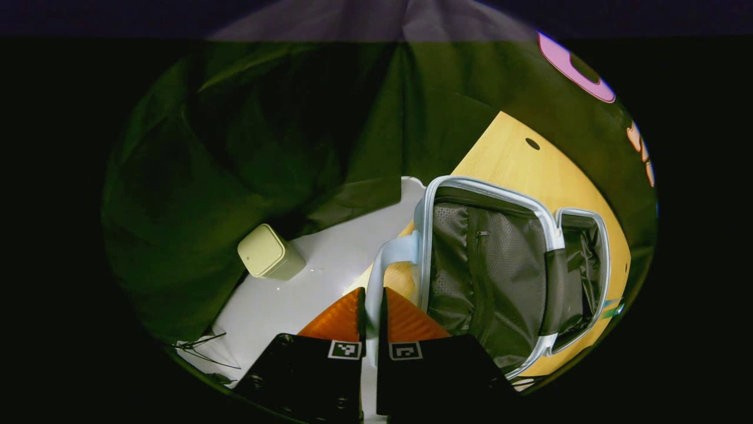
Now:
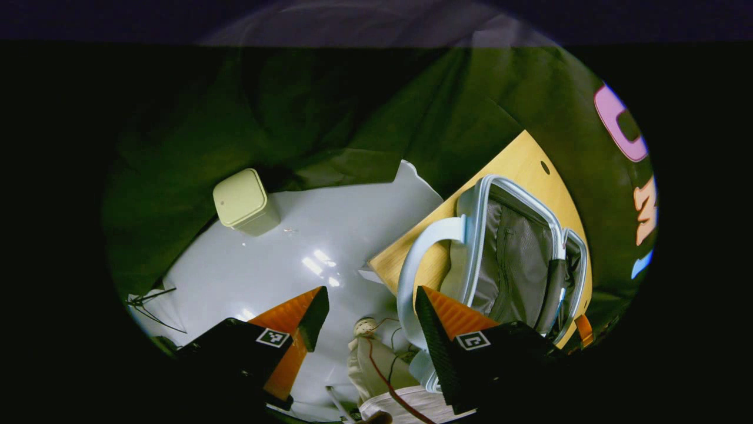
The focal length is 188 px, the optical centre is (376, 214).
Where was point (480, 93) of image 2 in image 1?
[443, 91]
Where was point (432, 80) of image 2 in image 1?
[393, 96]
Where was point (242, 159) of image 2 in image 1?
[252, 219]
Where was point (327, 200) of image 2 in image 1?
[344, 234]
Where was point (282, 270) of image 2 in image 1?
[319, 306]
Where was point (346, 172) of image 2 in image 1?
[353, 204]
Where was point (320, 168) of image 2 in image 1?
[328, 207]
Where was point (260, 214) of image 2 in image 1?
[283, 262]
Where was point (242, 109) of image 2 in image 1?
[231, 180]
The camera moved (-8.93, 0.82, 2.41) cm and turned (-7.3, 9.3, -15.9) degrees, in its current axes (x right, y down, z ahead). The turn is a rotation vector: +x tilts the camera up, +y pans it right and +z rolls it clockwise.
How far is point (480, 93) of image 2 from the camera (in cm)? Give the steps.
Same point in image 1: (443, 91)
Lens distortion: too large to triangulate
Depth ≈ 51.6 cm
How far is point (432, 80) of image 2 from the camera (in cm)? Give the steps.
Same point in image 1: (393, 96)
Lens distortion: too large to triangulate
Depth ≈ 53.3 cm
